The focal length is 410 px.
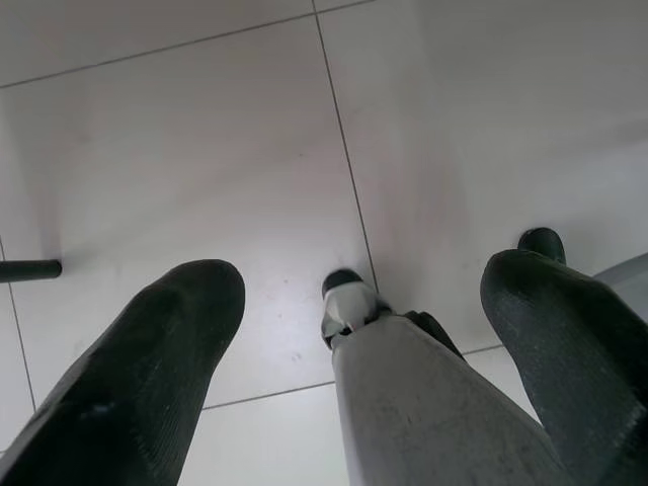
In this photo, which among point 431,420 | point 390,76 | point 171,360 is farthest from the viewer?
point 390,76

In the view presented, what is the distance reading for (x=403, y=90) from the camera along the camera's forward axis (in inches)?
23.20

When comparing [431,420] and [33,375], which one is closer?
[431,420]

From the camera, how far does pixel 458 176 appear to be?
23.35 inches

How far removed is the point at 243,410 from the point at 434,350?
52.5 centimetres

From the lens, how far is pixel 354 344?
25.3 cm

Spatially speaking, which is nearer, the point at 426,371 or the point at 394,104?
the point at 426,371

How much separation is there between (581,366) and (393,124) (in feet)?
1.845

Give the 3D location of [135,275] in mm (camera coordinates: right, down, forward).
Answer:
(-287, 46, 613)

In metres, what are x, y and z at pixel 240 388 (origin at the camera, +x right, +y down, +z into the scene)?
(-0.132, 0.217, 0.622)

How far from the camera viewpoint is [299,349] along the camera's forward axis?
61.8 cm

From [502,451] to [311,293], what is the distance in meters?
0.505

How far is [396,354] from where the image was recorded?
195 mm

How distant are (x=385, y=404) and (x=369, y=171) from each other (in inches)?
18.48

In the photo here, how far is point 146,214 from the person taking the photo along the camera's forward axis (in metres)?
0.607

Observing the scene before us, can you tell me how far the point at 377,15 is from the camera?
0.598m

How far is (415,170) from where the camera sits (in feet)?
1.950

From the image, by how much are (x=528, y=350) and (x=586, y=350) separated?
19 millimetres

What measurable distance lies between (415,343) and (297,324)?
43.1 centimetres

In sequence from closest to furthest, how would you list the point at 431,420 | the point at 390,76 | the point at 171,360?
the point at 171,360 → the point at 431,420 → the point at 390,76

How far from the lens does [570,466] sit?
73mm

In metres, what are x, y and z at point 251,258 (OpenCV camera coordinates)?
(-0.112, 0.021, 0.609)

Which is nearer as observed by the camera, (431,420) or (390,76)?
(431,420)
